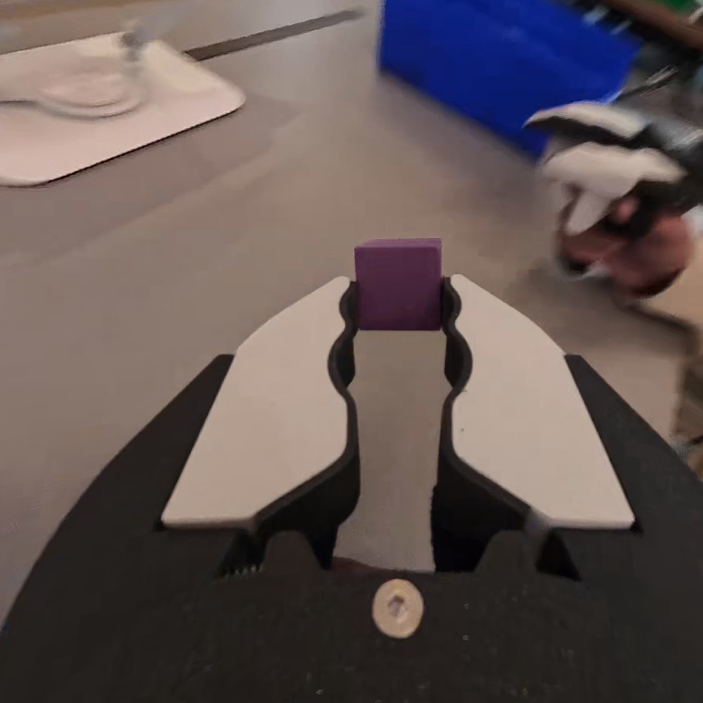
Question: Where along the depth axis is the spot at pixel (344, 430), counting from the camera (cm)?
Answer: Relative to the camera, the spot at pixel (344, 430) sits at a depth of 7.8 centimetres.

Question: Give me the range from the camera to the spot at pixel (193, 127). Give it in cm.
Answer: Along the camera's viewing axis, the spot at pixel (193, 127) is 39.8 centimetres out.

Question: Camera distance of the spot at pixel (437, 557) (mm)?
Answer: The spot at pixel (437, 557) sits 237 millimetres from the camera.

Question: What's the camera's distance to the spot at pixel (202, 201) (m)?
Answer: The spot at pixel (202, 201) appears at a camera distance of 0.350 metres.

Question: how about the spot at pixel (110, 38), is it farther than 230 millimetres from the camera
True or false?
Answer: true

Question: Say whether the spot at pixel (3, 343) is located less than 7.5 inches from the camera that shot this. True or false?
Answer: false

